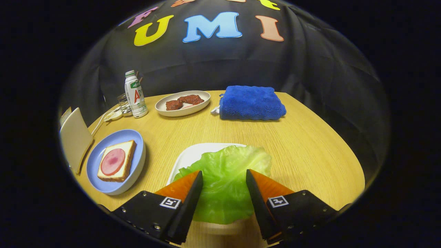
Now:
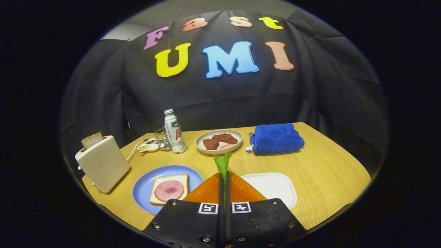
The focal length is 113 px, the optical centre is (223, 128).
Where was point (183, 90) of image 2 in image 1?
[157, 55]
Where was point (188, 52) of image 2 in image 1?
[169, 22]
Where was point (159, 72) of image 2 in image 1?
[136, 42]
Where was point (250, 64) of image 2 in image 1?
[233, 30]
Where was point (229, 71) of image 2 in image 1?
[208, 36]
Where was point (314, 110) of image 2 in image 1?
[301, 85]
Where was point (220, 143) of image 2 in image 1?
[184, 104]
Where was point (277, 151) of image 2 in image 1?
[249, 116]
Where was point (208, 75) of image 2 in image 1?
[185, 40]
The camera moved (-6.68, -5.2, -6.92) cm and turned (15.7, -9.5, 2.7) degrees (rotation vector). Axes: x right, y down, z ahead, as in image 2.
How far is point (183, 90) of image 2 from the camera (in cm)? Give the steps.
In image 1: (157, 55)
Lens distortion: too large to triangulate
Depth ≈ 74.3 cm
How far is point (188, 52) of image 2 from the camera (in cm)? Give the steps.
In image 1: (169, 22)
Lens distortion: too large to triangulate
Depth ≈ 65.2 cm
